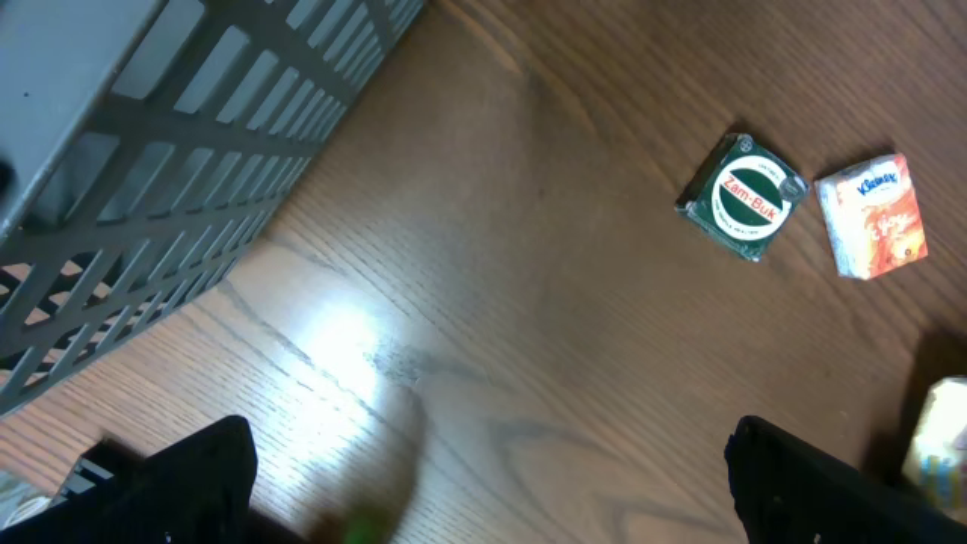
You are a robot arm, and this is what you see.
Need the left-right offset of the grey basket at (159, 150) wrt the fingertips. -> 9.4 centimetres to the left
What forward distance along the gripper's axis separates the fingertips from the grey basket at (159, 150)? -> 7.2 centimetres
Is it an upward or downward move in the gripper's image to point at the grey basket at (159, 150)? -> Up
